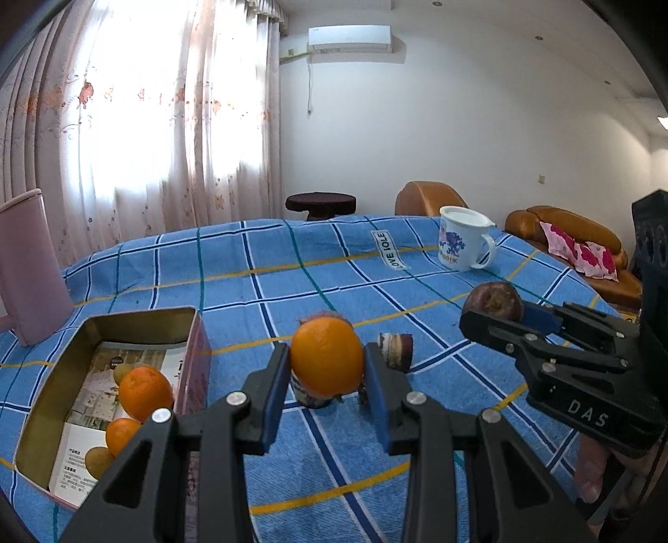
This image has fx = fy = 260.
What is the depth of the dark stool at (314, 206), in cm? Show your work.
Physical span ≈ 57.7 cm
Edge pixels: (285, 206), (355, 206)
Span in pixels = 355 - 285 = 70 px
Depth = focal length × physical span / span in pixels = 260 × 57.7 / 70 = 214.3 cm
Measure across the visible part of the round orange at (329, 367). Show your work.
Physical span ≈ 3.7 cm
Edge pixels: (315, 318), (337, 395)
Span in pixels = √((337 - 315)² + (395 - 318)²) = 80 px
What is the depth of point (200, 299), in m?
0.307
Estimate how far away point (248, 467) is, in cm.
12.9
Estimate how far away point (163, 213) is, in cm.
110.6
